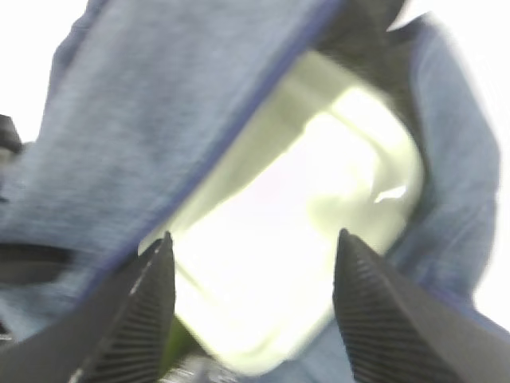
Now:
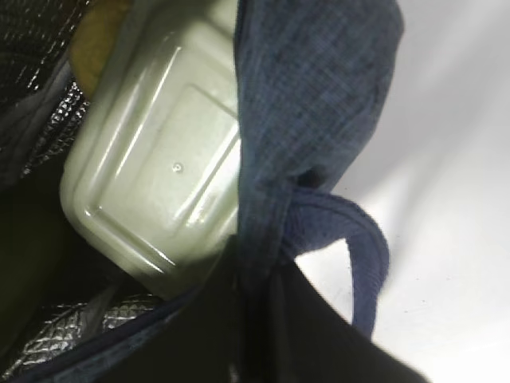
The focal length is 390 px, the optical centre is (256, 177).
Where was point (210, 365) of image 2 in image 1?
on the gripper
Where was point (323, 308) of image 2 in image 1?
on the gripper
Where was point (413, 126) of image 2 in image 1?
[498, 239]
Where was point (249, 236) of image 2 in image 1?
moved
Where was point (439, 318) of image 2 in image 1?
out of view
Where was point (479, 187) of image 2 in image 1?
out of view
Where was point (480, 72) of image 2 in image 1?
out of view
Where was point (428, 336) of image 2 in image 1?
out of view
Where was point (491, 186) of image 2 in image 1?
out of view
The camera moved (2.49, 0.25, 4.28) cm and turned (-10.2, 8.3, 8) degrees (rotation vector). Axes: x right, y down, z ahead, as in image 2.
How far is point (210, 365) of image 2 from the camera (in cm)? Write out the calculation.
In image 1: it moves with the camera, so can't triangulate
Estimated depth ≈ 6.1 cm
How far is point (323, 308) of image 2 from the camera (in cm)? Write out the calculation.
In image 1: it moves with the camera, so can't triangulate
Estimated depth ≈ 7.9 cm
